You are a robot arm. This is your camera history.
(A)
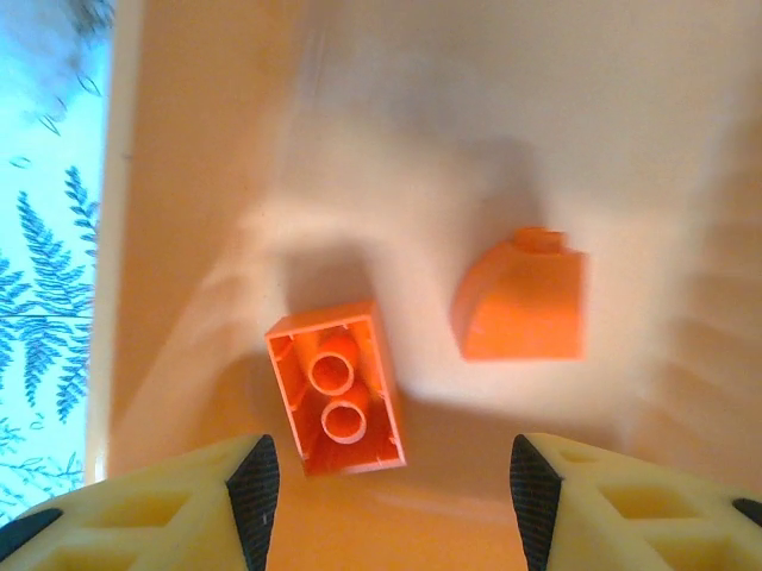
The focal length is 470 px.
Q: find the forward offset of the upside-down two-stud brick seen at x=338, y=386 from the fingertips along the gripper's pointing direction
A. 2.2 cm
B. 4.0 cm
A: B
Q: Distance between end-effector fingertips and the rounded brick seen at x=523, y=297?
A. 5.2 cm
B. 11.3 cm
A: A
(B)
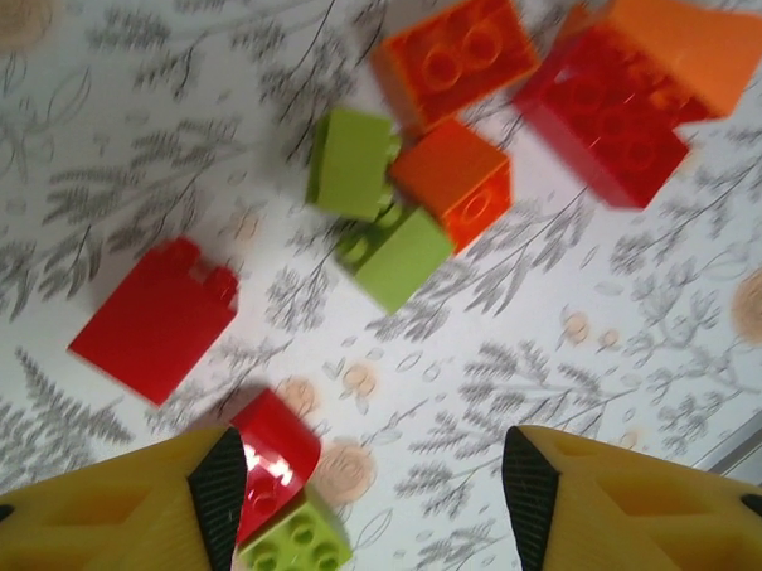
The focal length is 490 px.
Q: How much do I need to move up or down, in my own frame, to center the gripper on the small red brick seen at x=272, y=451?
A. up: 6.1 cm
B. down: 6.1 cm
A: B
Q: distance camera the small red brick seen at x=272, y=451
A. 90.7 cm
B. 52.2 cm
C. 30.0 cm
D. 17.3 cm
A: D
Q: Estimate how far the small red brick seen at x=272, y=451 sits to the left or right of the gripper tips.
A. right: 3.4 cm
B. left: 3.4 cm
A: B
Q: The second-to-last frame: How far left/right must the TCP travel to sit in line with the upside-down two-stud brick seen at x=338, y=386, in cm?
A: Left: 1.6 cm.
